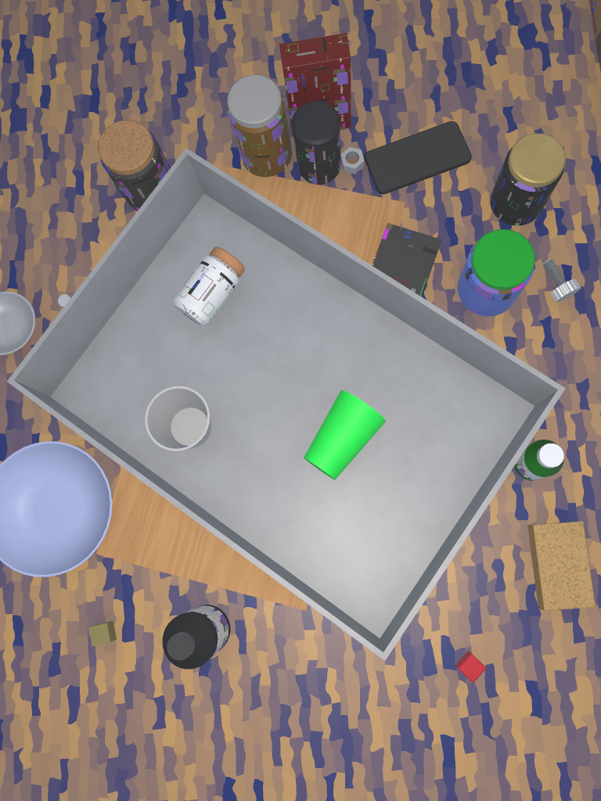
The bottle located at <540, 460> — depth, in centimeters?

90.1 cm

The can located at <317, 141> is how far from the camera, in centimeters?

98.2 cm

distance camera the nut located at <349, 154>
In centimeters, please.

109.5 cm

